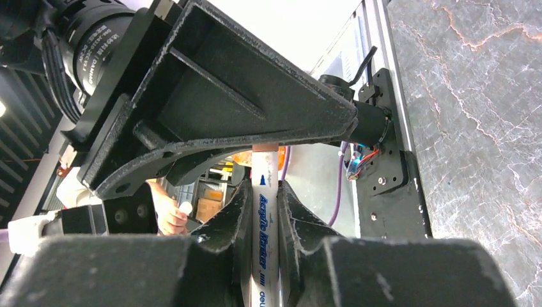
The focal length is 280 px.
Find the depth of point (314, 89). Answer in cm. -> About 11.1 cm from the camera.
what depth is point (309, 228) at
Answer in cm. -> Close to 8.3 cm.
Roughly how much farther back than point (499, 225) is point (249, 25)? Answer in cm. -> 37.4 cm more distance.
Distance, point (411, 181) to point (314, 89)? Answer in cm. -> approx 29.3 cm
